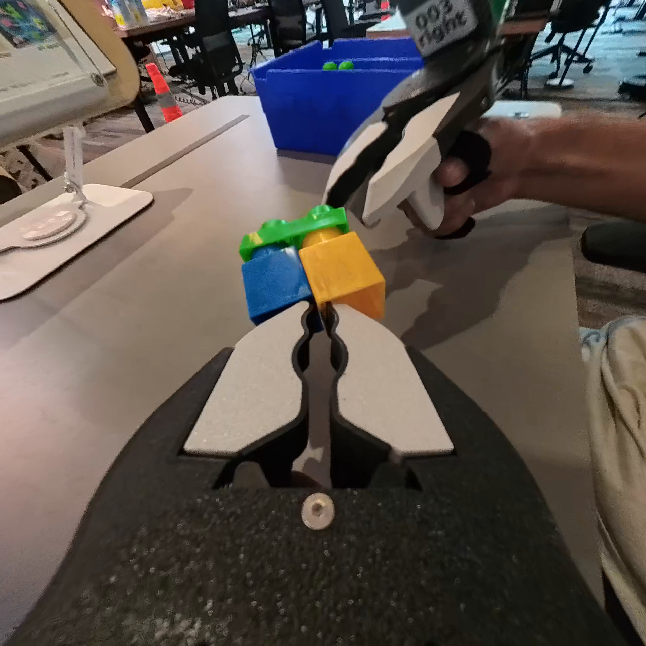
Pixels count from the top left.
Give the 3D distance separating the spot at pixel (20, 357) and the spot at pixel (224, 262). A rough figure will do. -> Looks like 19 centimetres.
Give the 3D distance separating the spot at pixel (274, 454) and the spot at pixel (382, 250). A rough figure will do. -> Looks like 25 centimetres.
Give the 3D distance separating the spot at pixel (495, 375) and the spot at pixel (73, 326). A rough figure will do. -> Looks like 36 centimetres.
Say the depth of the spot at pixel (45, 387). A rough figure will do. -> 21 centimetres from the camera.
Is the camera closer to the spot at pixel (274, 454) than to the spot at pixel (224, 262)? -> yes
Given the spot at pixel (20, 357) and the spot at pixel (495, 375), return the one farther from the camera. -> The spot at pixel (20, 357) is the more distant one.
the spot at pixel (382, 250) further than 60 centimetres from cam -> no
